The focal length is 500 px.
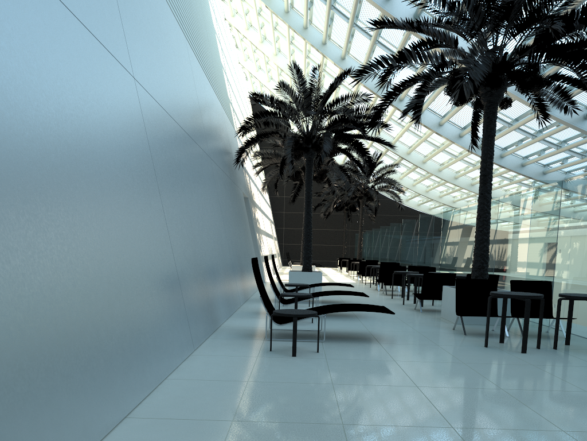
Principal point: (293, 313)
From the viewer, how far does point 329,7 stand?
672 inches

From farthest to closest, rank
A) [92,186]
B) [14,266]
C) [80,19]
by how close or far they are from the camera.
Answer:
[80,19] > [92,186] > [14,266]

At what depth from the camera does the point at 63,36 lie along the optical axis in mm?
3944

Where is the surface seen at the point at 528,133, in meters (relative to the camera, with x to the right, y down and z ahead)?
(8.34, -6.37, 17.70)

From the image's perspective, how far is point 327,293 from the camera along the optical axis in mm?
9883

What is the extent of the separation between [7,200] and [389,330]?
21.3 ft

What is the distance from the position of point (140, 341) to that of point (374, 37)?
1621 centimetres

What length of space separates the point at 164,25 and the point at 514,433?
834 centimetres

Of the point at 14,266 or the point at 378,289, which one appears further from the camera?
the point at 378,289

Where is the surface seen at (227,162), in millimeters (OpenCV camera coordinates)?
(-1859, -4282, 14156)

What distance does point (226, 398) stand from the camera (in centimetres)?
430

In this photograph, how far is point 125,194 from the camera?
4718mm

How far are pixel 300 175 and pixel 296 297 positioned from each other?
45.4 ft

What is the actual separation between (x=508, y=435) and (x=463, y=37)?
8704 millimetres

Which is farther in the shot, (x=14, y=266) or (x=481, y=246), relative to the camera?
(x=481, y=246)

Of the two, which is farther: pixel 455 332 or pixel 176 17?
pixel 176 17

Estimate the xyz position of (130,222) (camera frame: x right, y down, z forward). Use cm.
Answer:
(-153, -86, 471)

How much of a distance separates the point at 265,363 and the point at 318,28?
18898mm

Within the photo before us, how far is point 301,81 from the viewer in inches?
538

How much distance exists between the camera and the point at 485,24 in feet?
30.3

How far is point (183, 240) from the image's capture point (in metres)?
6.76

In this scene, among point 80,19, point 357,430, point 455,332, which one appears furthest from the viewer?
point 455,332

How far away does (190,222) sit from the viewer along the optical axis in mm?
7404
